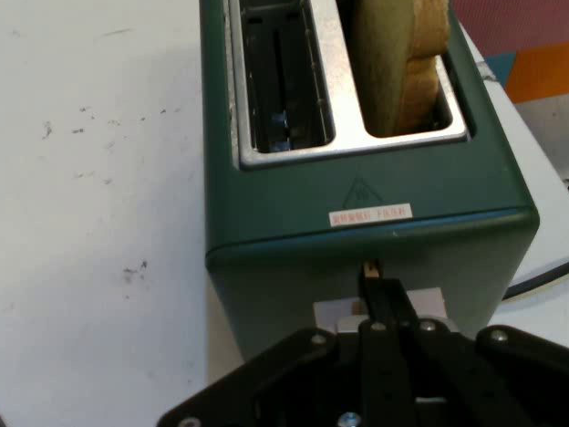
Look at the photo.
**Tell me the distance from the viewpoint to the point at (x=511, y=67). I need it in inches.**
Roughly 42.4 inches.

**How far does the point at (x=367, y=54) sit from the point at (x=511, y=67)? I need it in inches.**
roughly 35.3 inches

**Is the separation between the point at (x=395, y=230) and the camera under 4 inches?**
nope

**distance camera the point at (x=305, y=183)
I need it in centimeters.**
Estimated at 21.8 centimeters.

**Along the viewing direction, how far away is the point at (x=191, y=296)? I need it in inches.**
Approximately 15.1 inches.

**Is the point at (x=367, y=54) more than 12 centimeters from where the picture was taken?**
yep

